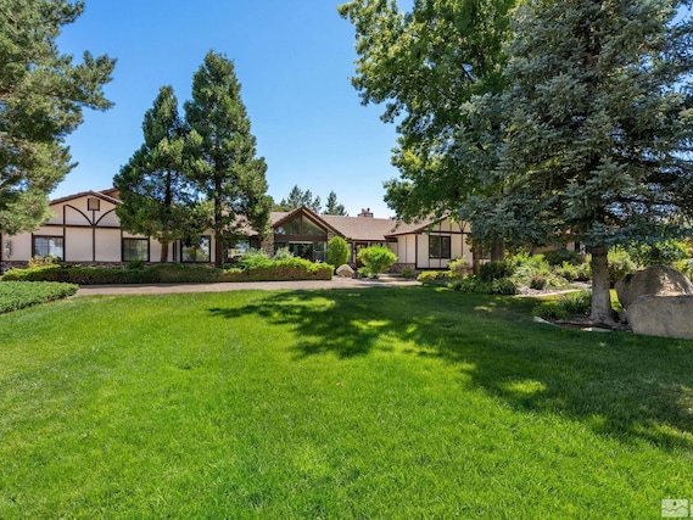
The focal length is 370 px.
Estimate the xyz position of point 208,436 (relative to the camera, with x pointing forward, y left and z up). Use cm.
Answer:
(311, 115, -148)

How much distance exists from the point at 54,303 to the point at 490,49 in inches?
584

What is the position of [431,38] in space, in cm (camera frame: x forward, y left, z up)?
(1189, -274, 711)

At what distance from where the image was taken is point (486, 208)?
8.03 meters

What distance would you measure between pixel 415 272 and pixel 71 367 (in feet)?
76.9

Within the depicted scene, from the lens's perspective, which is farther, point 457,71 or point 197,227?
point 197,227

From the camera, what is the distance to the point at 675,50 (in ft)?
22.9

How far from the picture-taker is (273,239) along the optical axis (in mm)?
25915

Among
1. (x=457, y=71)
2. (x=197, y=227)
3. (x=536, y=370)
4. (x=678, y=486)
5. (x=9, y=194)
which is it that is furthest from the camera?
(x=197, y=227)

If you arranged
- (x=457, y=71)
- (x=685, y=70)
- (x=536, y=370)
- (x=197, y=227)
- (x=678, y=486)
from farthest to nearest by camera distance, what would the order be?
(x=197, y=227), (x=457, y=71), (x=685, y=70), (x=536, y=370), (x=678, y=486)

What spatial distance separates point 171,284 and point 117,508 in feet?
48.8

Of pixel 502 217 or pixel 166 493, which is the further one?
pixel 502 217

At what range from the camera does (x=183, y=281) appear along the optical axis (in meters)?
16.5

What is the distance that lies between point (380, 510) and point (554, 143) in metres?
7.25

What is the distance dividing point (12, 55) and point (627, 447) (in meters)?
12.3

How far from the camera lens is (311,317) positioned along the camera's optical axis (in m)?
7.77

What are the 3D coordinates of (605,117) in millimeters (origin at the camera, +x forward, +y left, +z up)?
(6240, -4366, 2397)

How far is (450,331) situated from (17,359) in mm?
6665

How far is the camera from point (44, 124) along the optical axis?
30.1 feet

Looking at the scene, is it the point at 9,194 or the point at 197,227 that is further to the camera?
the point at 197,227

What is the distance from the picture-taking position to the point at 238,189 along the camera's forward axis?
60.2ft

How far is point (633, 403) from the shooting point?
3.56 meters

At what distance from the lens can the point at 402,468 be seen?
260cm
